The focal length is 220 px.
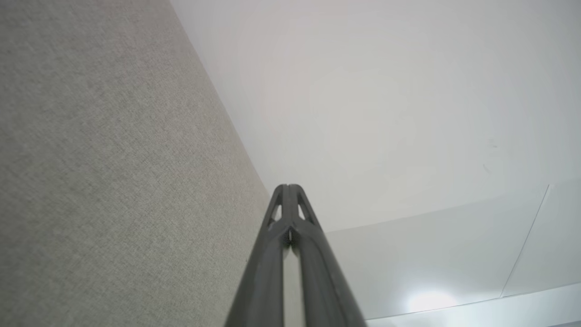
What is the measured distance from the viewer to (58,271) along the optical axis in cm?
11.7

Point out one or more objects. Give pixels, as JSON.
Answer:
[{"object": "table", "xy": [113, 159]}]

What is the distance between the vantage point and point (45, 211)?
117 mm

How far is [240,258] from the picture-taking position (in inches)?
10.86

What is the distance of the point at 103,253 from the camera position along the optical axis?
0.140 meters

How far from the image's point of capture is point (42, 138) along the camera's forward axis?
0.122 metres

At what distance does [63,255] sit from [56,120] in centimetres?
8.1

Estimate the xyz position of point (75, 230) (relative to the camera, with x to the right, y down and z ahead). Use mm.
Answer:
(-128, 45, 129)

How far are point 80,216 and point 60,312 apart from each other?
0.174ft

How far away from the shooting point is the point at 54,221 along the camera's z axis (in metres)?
0.120

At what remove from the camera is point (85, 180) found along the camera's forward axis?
139mm

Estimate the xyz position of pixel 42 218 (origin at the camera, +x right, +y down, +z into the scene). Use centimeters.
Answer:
(-13.5, 3.5, 11.6)

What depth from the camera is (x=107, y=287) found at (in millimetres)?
138
